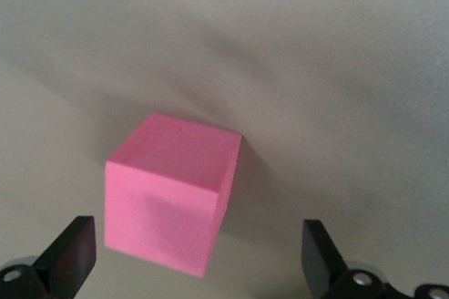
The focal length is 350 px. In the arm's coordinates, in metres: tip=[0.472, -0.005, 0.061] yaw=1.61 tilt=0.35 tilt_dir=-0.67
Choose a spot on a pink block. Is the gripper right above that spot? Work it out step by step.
Pink block: pixel (168, 177)
Going straight down, the gripper lands at: (205, 221)
Error right in the picture ≈ -0.019 m
Error up in the picture ≈ 0.022 m
Picture right, in the arm's axes = (cos(yaw), sin(yaw)) = (cos(1.61), sin(1.61)) = (-0.039, 0.999)
Picture up, in the arm's axes = (-sin(yaw), cos(yaw)) = (-0.999, -0.039)
Move = error right × picture right + error up × picture up = -0.019 × (-0.039, 0.999) + 0.022 × (-0.999, -0.039) = (-0.021, -0.020) m
Target = tip + move = (0.472, -0.005) + (-0.021, -0.020) = (0.451, -0.025) m
Distance to move = √((-0.021)² + (-0.020)²) = 0.029 m
Lined up (within 0.02 m)? 0.029 ≥ 0.02, so no
